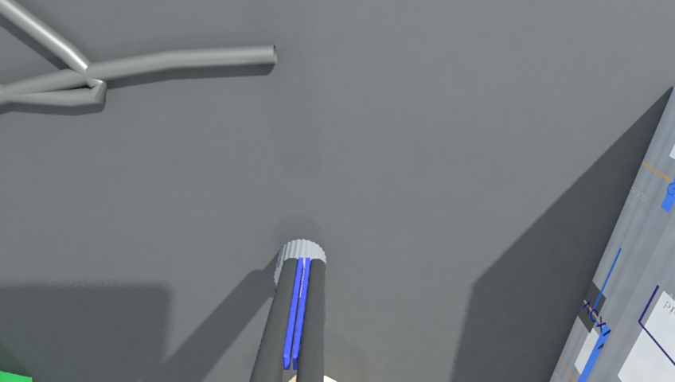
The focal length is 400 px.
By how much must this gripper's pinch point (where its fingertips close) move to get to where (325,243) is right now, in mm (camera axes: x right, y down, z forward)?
(6, -4, 25)

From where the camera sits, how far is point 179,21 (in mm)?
121

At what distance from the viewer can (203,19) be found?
121 millimetres

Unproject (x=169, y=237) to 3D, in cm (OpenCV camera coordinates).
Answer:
(-6.7, 1.9, 16.0)

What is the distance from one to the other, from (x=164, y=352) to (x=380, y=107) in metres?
0.16

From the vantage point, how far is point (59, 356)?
195 mm

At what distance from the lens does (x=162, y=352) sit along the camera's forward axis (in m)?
0.19

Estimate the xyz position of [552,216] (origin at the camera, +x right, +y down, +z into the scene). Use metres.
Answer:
(0.082, 0.010, 0.153)

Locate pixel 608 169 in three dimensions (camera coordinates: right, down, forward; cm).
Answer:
(9.7, -0.8, 14.3)

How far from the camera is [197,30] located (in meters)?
0.12

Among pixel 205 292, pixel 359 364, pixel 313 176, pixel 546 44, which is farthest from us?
pixel 359 364

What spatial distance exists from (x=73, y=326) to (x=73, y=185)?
78 mm

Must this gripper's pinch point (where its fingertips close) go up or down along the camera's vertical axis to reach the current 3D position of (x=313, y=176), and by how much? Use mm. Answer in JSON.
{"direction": "up", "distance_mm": 30}

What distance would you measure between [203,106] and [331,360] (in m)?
0.13

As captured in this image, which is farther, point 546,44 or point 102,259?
point 102,259

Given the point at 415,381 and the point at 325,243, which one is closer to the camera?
the point at 325,243

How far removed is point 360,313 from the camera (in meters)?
0.18

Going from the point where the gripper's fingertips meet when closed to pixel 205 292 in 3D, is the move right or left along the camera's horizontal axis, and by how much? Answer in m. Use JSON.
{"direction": "left", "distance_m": 0.046}

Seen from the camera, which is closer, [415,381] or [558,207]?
[558,207]

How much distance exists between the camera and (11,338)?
18.9cm

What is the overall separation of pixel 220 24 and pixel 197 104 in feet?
0.09

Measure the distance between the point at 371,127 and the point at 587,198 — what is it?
86 millimetres

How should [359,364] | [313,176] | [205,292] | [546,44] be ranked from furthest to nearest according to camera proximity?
[359,364] > [205,292] > [313,176] > [546,44]

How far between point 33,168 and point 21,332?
9.3cm

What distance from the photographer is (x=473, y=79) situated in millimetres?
128

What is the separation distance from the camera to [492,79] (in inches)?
5.05

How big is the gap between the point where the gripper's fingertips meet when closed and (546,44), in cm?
10.3
